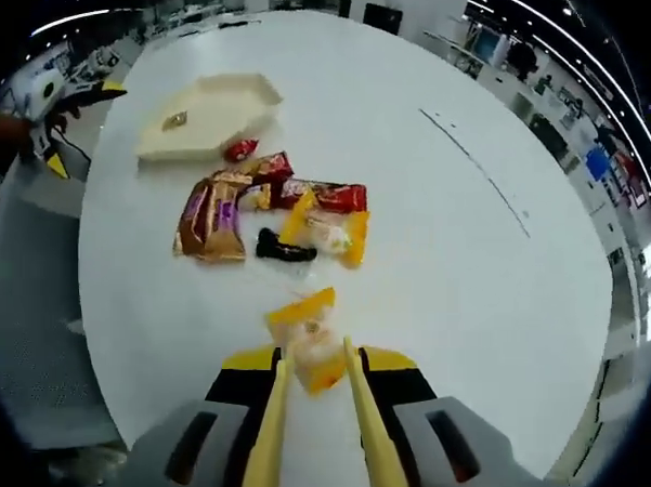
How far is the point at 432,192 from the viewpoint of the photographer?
24.9 cm

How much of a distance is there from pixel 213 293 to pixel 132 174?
215 mm

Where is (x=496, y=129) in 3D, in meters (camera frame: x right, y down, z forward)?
(0.421, -0.283, 0.392)

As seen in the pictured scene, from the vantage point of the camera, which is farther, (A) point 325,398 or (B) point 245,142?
(B) point 245,142

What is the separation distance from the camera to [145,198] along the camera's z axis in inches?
7.89

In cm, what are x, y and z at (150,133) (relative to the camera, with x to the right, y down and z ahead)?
(-24.9, -15.9, 22.7)

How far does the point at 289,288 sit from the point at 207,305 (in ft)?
0.23

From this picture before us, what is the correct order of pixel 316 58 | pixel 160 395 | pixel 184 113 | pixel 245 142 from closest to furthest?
pixel 160 395, pixel 245 142, pixel 184 113, pixel 316 58

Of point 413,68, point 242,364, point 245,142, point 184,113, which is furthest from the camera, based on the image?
point 413,68

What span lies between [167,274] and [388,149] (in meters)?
0.29

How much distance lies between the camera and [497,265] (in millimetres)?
217

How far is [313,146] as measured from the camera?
0.839 ft

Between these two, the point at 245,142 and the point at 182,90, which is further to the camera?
the point at 182,90

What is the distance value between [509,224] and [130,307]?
467mm

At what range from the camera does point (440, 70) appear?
1.729 feet

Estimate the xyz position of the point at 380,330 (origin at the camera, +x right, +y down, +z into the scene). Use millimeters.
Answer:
(45, 71, 174)

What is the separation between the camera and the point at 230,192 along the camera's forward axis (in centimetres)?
18.0

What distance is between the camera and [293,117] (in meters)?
0.28

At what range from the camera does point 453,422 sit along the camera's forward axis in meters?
0.04

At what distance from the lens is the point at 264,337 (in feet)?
0.53

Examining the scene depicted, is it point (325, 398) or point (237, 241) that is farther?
point (237, 241)

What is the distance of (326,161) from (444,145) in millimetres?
204

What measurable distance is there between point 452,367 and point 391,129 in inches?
12.20
